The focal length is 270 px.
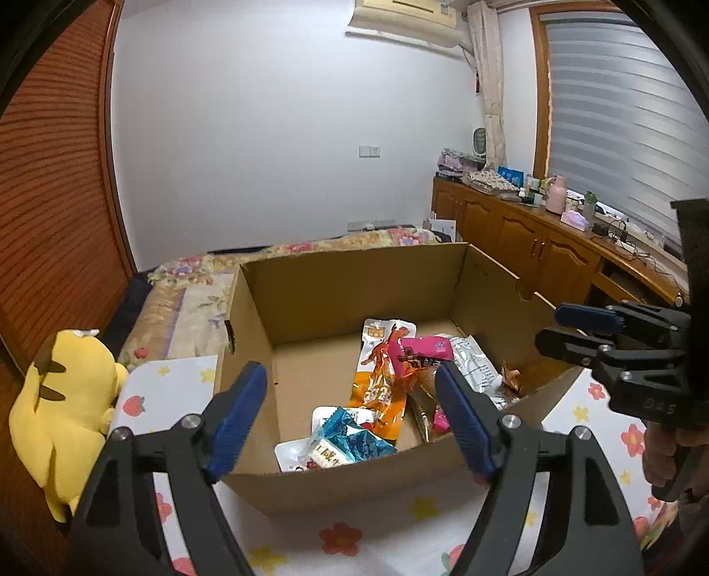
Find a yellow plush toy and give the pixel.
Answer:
[62, 407]

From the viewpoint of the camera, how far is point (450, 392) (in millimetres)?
91

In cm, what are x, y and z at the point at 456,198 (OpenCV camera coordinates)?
(79.1, -72.4, 187.6)

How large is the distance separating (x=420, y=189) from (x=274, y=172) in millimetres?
1206

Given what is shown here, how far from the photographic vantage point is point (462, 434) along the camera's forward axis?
0.251ft

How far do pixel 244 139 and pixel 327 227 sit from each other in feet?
3.089

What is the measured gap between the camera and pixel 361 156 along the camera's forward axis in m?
1.863

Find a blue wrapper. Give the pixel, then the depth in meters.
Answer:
(355,438), 0.203 meters

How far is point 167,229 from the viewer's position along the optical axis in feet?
5.512

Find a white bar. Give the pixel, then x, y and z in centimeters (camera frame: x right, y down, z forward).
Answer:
[330,452], at (-1.7, 12.5, 18.9)

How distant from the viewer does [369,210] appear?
2126 millimetres

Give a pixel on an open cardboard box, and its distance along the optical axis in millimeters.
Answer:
(355, 283), 336 millimeters

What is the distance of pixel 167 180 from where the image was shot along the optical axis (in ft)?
4.912

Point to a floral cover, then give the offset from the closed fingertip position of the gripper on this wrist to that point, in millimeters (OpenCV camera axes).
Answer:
(186, 292), offset (-632, -40, 771)

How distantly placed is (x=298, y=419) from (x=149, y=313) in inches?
30.23

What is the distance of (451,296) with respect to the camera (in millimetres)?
390

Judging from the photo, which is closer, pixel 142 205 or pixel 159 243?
pixel 142 205

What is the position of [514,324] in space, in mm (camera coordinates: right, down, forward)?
(189, 35, 277)

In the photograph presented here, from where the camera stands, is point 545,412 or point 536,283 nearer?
point 545,412

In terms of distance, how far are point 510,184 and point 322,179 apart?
1.364m

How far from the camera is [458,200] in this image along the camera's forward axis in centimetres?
187.0

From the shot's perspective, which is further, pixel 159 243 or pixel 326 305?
pixel 159 243
